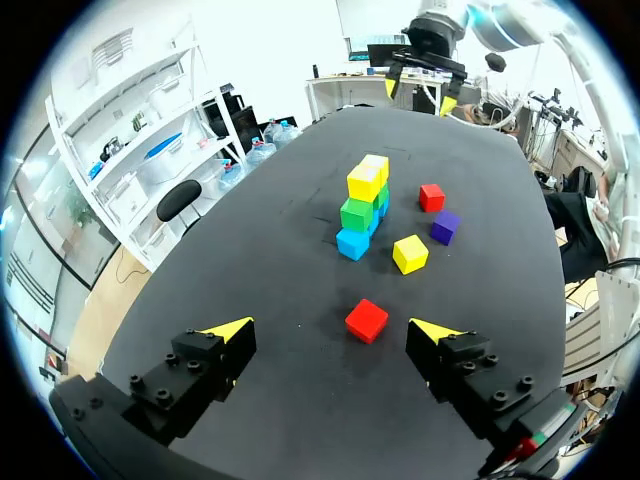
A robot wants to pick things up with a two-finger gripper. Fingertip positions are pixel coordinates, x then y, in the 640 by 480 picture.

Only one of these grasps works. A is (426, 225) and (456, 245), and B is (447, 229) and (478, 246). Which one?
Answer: A

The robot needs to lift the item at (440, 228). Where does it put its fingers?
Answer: [[427, 223], [459, 240]]

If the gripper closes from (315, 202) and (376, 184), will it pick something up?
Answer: No

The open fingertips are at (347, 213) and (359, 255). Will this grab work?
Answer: No

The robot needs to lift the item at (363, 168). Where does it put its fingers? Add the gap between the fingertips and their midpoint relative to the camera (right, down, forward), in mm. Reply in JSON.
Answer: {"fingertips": [[337, 188], [397, 198]], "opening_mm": 80, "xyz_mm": [46, -65, 255]}

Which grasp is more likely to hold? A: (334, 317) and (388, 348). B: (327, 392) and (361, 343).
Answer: A

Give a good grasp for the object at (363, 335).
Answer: [[346, 311], [388, 339]]

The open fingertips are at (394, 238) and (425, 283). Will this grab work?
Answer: Yes

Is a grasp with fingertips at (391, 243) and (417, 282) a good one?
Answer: Yes

